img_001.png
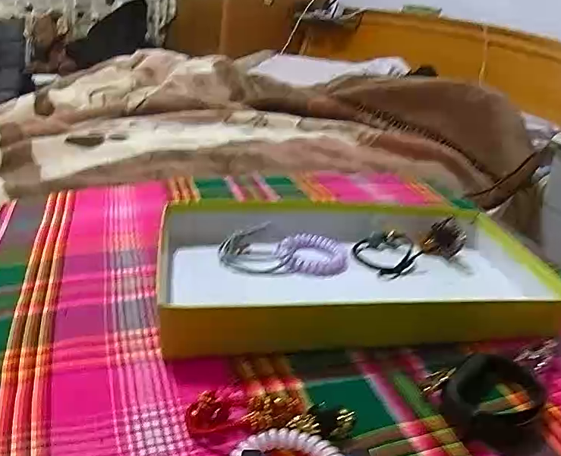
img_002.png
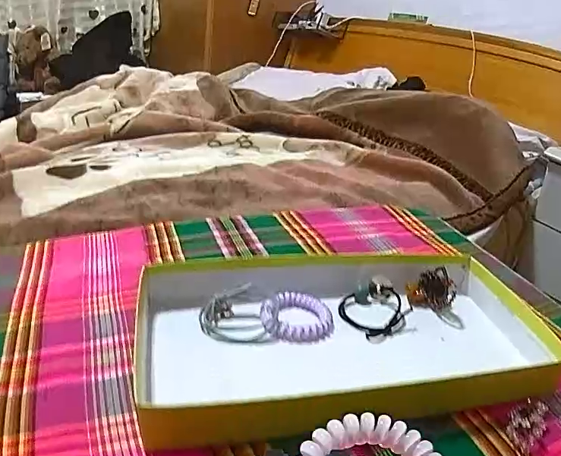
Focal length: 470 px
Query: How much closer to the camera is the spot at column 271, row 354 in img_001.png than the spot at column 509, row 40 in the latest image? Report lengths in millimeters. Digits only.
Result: 1037
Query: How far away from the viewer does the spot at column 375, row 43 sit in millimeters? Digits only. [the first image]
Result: 1846
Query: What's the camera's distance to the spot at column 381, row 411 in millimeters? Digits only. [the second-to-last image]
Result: 216
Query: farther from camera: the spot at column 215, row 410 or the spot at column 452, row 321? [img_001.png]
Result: spot at column 452, row 321
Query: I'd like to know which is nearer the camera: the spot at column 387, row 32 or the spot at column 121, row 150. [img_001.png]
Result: spot at column 121, row 150
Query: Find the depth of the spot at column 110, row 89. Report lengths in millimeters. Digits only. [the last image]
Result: 1399
